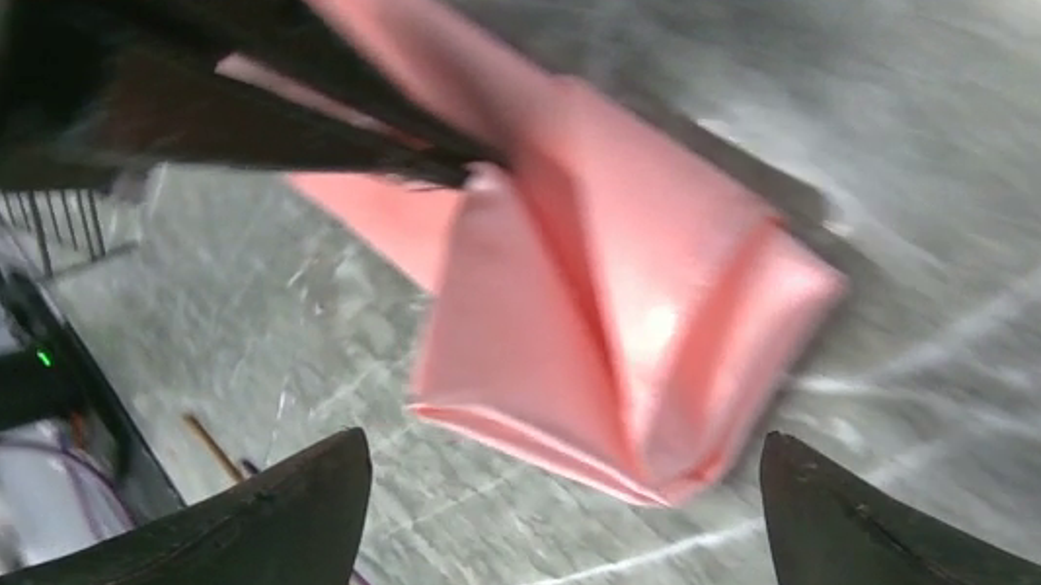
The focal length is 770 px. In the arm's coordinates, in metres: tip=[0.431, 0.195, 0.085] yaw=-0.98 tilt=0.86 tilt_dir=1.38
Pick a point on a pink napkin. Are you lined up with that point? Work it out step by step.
Pink napkin: pixel (626, 307)
Where the gripper would land if lowered vertically: (674, 396)
Error right in the picture ≈ -0.013 m
Error up in the picture ≈ 0.020 m
Picture right, in the arm's axes = (cos(yaw), sin(yaw)) = (cos(-0.98), sin(-0.98)) = (0.557, -0.830)
Picture up, in the arm's axes = (-sin(yaw), cos(yaw)) = (0.830, 0.557)
Move = error right × picture right + error up × picture up = -0.013 × (0.557, -0.830) + 0.020 × (0.830, 0.557) = (0.009, 0.022) m
Target = tip + move = (0.431, 0.195) + (0.009, 0.022) = (0.440, 0.217) m
Length of the move = √(0.009² + 0.022²) = 0.024 m
Lined up (within 0.02 m)? 0.024 ≥ 0.02, so no
